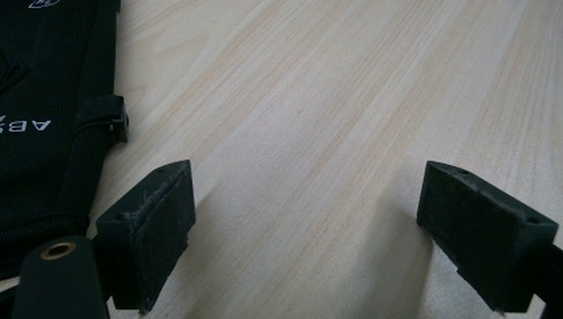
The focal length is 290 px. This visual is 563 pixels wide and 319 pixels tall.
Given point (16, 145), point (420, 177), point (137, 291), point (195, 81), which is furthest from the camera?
point (195, 81)

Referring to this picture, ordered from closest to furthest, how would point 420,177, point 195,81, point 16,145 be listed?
point 16,145 → point 420,177 → point 195,81

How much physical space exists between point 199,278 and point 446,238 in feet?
0.255

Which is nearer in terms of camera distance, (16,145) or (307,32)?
(16,145)

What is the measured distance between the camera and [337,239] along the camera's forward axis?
10.2 centimetres

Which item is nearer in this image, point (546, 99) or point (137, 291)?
point (137, 291)

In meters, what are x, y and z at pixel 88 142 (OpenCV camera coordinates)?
(-0.066, -0.006, 0.097)

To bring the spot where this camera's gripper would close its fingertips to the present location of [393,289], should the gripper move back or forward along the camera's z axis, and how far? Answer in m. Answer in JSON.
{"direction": "back", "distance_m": 0.019}

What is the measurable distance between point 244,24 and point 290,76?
0.143 feet

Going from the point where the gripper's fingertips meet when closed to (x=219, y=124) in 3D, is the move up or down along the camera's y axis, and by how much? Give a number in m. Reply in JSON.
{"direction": "up", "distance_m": 0.023}

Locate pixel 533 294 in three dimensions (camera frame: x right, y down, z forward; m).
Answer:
(0.056, 0.030, 0.063)

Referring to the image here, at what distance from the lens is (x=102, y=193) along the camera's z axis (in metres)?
0.109

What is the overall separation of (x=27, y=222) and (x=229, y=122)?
0.074 metres

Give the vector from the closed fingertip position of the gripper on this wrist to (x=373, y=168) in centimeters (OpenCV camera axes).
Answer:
(2.7, -0.4, 0.1)

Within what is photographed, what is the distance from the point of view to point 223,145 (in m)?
0.119

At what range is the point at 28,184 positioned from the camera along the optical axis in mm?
86

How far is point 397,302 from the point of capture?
93mm

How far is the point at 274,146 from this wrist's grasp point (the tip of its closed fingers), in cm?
1.9

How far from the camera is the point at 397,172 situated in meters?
0.114

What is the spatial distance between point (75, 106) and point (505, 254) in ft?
0.451

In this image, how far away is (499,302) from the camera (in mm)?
66

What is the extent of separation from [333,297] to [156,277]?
2.21 inches

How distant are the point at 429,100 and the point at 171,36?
5.14 inches

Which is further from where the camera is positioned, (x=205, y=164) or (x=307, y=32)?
(x=307, y=32)

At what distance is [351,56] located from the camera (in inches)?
5.59

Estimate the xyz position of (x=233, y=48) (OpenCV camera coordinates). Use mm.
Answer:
(-24, -56, 145)

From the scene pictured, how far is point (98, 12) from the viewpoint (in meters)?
0.132
